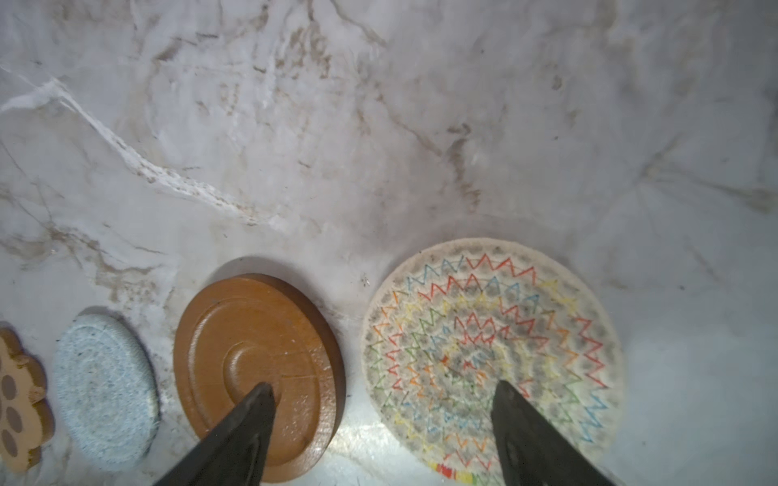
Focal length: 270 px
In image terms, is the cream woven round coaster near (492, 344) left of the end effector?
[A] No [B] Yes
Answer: A
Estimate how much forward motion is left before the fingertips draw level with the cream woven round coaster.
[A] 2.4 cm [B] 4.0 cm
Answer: A
